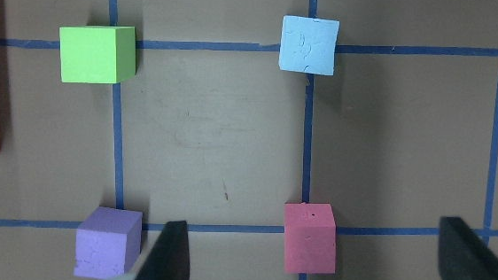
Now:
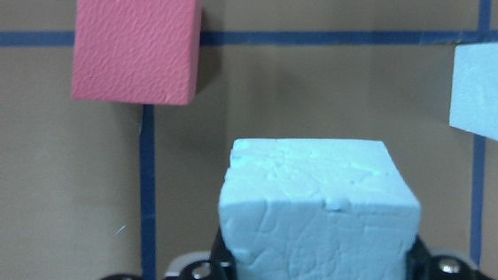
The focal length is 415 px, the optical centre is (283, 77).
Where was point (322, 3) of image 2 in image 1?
out of view
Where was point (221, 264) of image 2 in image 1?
on the gripper
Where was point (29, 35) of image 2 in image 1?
out of view
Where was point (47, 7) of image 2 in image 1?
out of view
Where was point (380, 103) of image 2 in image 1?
out of view
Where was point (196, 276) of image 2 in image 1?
on the gripper
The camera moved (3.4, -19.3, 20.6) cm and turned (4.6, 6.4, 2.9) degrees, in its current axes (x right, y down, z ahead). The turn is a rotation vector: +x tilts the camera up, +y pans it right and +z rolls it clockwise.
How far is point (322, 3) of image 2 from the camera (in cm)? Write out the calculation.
In image 1: out of view, so can't triangulate
Depth ≈ 28.6 cm
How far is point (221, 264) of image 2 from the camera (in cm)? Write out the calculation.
In image 1: it moves with the camera, so can't triangulate
Depth ≈ 11.9 cm
